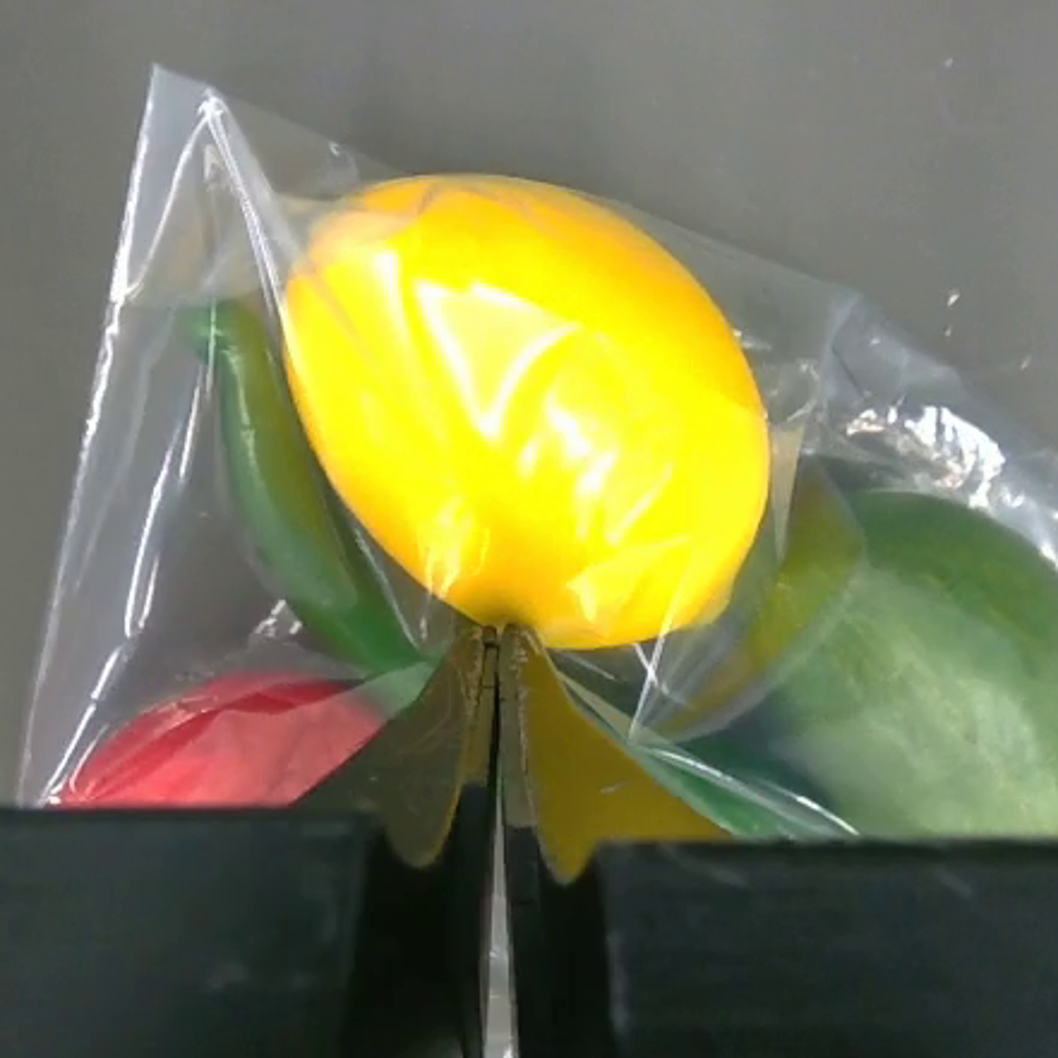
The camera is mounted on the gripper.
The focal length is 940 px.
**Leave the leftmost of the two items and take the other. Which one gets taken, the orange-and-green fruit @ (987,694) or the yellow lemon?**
The orange-and-green fruit

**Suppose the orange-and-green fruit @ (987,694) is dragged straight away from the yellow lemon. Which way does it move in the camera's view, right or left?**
Right

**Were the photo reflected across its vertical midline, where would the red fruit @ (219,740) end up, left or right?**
Right

